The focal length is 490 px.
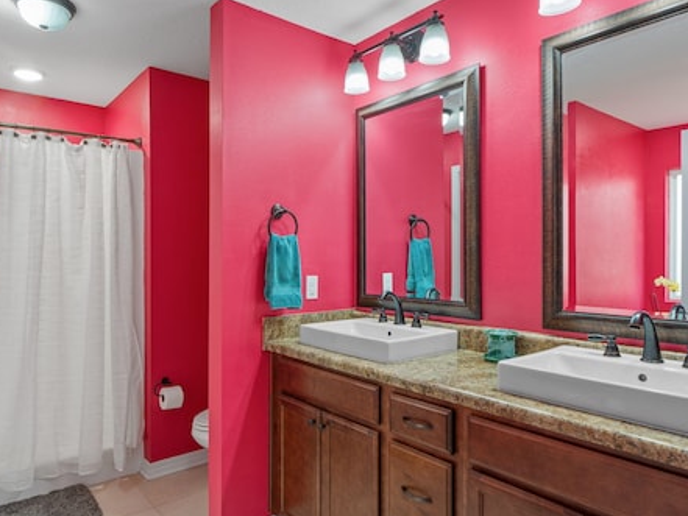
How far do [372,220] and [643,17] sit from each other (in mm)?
1364

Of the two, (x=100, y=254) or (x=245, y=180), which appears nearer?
(x=245, y=180)

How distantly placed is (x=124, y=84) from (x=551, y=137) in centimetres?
267

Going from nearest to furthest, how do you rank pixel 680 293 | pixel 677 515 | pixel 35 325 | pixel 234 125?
pixel 677 515 → pixel 680 293 → pixel 234 125 → pixel 35 325

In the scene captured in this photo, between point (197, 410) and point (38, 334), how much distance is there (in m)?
1.05

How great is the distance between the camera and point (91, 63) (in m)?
2.75

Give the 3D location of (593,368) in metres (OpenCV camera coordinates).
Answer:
(0.78, 0.35, 1.57)

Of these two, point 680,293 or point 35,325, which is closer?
point 680,293

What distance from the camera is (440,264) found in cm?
223

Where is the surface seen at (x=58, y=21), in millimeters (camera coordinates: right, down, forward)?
(-1293, -1072, 2103)

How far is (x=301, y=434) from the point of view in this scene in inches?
81.8

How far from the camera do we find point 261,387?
7.41 ft

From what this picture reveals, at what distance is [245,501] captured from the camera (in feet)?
7.21

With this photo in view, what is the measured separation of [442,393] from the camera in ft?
4.93

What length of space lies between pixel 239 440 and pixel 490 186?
1558mm

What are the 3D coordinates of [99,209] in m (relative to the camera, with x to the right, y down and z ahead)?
(-1.43, -0.28, 2.73)

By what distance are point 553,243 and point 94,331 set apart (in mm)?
2408

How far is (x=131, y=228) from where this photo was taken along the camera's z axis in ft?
9.33

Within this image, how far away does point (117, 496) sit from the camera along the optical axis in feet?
8.47

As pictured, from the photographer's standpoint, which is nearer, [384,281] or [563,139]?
[563,139]

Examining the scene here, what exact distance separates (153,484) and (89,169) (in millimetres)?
1856

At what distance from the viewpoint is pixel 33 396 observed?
2.50m

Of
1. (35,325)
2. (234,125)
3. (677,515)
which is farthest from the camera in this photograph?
(35,325)
